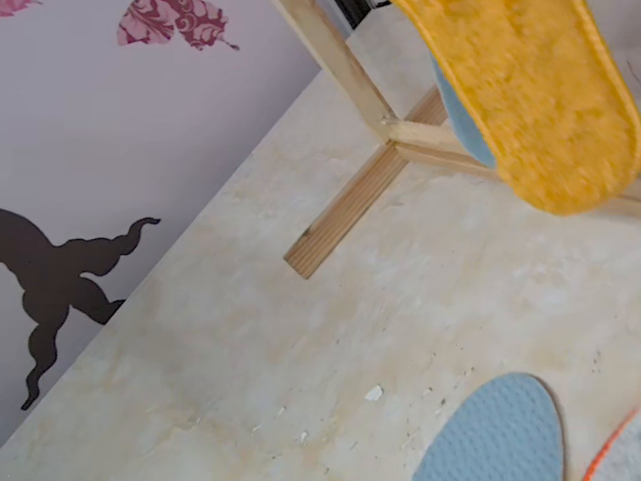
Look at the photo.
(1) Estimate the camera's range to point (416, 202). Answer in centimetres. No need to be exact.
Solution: 46 centimetres
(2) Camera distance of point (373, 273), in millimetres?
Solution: 435 millimetres
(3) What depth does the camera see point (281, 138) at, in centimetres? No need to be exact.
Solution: 73 centimetres
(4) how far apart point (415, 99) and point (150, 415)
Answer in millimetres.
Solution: 361 millimetres
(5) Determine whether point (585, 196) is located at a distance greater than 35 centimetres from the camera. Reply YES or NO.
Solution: NO
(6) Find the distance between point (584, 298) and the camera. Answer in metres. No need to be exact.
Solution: 0.29 metres
